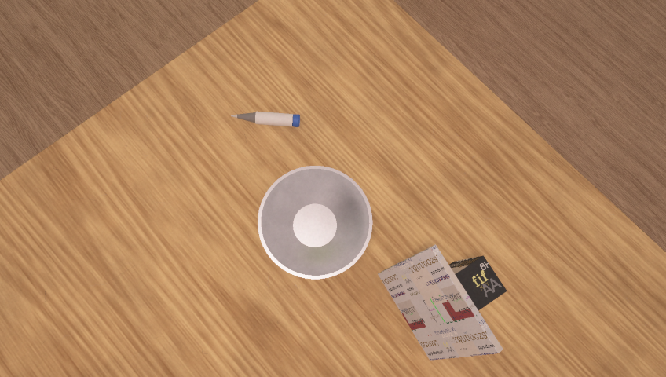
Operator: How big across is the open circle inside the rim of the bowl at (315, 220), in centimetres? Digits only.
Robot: 12.5
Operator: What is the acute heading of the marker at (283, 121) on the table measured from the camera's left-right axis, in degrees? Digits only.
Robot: 3
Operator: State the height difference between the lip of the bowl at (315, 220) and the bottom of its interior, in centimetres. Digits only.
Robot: 3.6
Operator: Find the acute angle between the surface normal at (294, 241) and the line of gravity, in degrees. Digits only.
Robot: 34
